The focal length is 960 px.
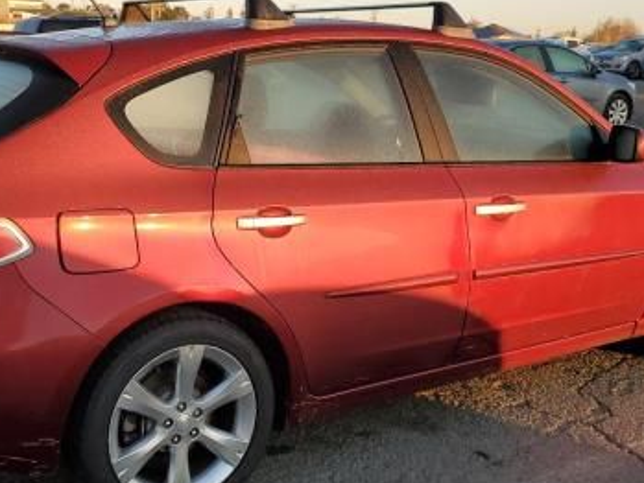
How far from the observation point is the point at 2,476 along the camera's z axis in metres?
3.41

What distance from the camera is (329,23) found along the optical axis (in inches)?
143

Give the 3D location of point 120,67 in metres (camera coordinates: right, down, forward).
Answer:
(-0.64, -0.55, 3.03)

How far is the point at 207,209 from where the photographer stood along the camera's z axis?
9.86 feet

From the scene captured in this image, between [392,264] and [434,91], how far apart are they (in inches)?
29.0

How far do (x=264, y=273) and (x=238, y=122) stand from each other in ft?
1.70

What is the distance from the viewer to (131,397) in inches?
116

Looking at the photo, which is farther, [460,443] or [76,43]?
[460,443]

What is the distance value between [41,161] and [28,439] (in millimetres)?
837

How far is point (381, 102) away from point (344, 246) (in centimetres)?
62

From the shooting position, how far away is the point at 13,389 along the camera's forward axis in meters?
2.75

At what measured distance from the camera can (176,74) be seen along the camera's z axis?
3111 millimetres

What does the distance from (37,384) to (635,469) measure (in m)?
2.23

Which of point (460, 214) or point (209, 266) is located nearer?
point (209, 266)

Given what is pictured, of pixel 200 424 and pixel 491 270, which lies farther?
pixel 491 270

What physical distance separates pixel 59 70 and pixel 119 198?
478 millimetres

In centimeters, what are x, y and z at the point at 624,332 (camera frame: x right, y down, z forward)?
(137, 42, 437)

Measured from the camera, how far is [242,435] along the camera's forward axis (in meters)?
3.22

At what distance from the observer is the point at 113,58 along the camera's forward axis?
306 centimetres

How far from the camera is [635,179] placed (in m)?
4.22

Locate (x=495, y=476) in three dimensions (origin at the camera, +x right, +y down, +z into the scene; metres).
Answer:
(0.64, 0.87, 3.52)
